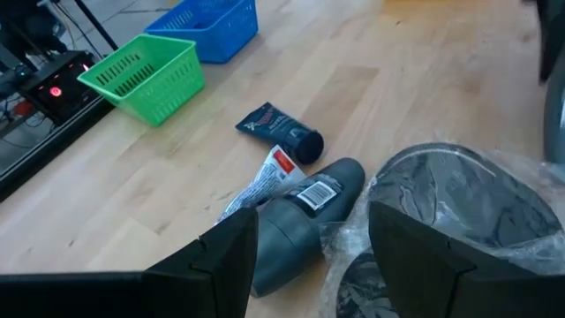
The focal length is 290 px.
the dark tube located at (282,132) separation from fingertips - 0.14 meters
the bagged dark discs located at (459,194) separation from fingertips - 0.10 meters
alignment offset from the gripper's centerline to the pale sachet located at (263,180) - left by 0.03 meters and down by 0.03 meters
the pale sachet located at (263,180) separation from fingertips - 0.11 meters
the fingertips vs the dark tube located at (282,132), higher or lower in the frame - lower
